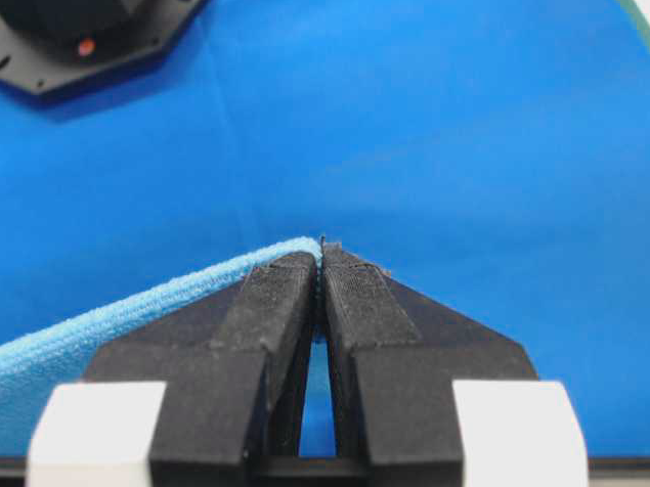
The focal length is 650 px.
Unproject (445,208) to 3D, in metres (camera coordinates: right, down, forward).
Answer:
(0.060, -0.018, 0.326)

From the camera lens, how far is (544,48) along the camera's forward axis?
0.36 meters

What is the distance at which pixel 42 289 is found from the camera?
13.32 inches

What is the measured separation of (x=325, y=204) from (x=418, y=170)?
51 mm

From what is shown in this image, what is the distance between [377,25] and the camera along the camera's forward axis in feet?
1.25

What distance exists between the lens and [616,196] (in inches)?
12.40

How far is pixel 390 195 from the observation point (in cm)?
33.3

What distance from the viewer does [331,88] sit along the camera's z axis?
14.48 inches

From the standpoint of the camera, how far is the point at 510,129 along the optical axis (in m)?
0.34

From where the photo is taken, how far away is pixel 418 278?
31.1 cm

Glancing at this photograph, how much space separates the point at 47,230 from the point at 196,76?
124mm

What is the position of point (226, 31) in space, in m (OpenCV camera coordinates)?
(-0.060, -0.130, 0.396)

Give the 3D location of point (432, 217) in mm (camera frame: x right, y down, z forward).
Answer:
(53, -13, 324)

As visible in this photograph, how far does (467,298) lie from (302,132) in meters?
0.13

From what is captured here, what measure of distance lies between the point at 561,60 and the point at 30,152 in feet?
1.00

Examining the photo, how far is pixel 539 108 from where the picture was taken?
34.2 centimetres

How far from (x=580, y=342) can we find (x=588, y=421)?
0.112 ft

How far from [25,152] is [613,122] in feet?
1.07
